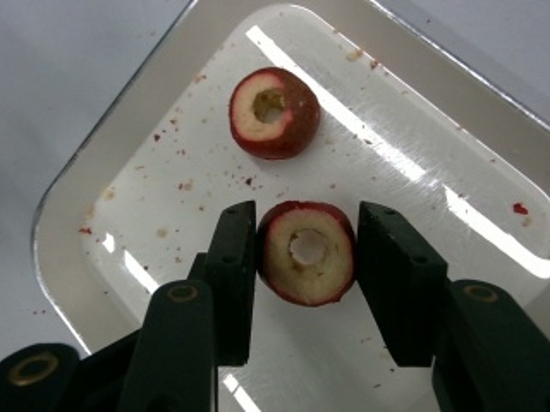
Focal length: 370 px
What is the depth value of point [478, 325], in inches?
2.3 inches
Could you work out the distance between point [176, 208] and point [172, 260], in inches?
0.8 inches
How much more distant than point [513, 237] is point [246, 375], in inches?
0.9 inches
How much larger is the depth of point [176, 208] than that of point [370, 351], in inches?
0.9 inches
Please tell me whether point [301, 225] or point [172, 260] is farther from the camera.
Point [172, 260]
